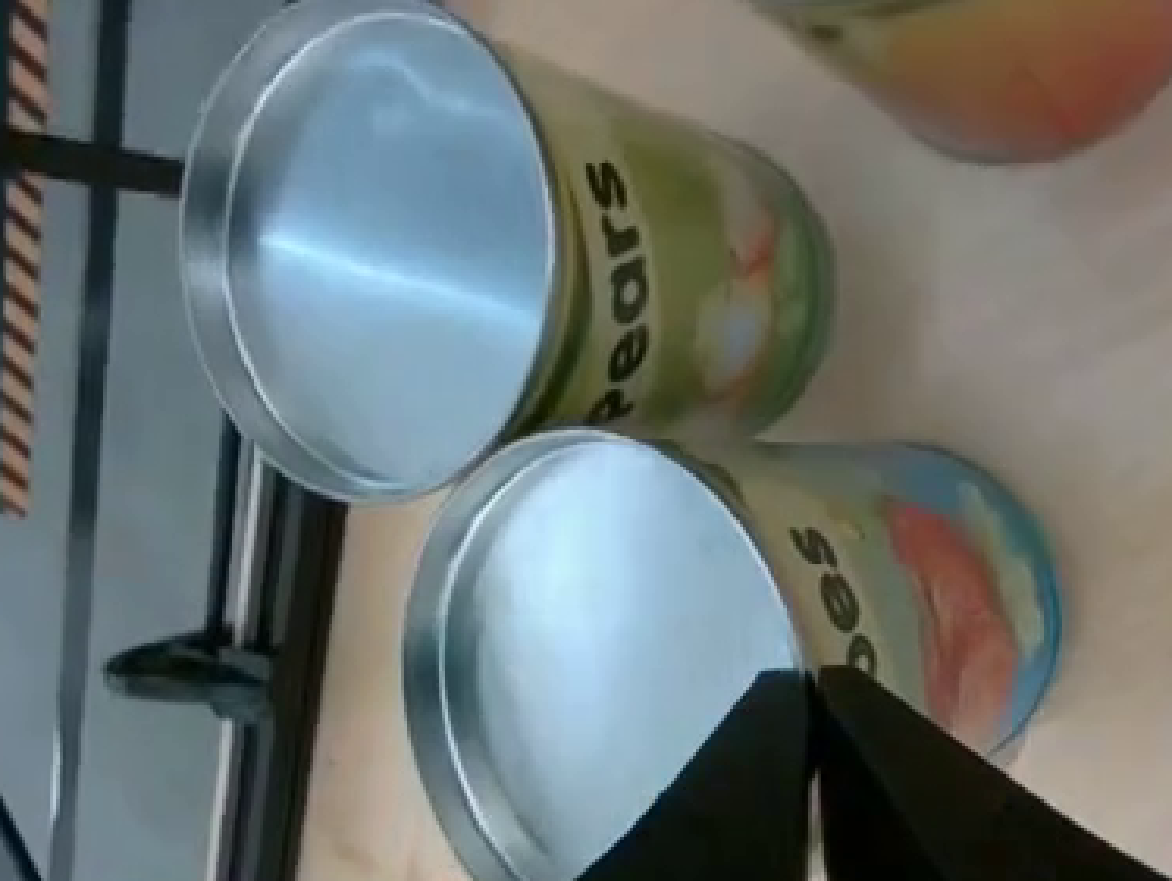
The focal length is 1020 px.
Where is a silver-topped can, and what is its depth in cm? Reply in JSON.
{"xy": [596, 290], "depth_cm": 14.2}
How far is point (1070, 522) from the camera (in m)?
0.198
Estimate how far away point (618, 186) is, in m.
0.145
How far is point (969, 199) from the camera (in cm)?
19.6
